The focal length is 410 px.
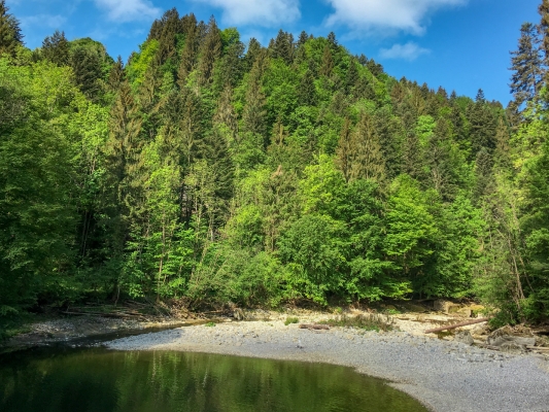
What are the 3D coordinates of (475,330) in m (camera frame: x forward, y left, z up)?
(26.49, -13.02, -8.04)

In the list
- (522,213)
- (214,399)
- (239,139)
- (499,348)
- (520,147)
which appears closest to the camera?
(214,399)

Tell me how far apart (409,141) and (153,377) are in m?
50.2

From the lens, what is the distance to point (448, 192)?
54.7 m

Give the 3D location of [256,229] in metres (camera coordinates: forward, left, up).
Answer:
(36.56, 1.55, -2.05)

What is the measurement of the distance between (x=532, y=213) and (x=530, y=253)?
2199 millimetres

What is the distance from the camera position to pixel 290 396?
1311 centimetres

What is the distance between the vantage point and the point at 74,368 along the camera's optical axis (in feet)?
50.1

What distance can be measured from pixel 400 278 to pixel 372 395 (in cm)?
2748

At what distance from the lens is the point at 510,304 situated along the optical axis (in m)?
23.6

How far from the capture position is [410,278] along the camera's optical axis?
40411 mm

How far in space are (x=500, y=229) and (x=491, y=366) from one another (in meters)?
11.5

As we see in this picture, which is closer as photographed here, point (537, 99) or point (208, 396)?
point (208, 396)

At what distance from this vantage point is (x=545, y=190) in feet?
68.1

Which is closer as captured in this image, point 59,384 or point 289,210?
point 59,384

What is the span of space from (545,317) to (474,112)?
63.8 meters

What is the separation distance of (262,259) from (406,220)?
14360 millimetres

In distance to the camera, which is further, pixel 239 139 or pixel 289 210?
pixel 239 139

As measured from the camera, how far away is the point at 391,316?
1299 inches

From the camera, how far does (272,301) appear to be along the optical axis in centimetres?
3301

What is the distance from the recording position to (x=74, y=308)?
2531 centimetres

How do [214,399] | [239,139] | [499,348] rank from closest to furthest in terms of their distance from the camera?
[214,399] < [499,348] < [239,139]

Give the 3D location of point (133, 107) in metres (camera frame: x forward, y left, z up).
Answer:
(33.13, 11.30, 7.89)
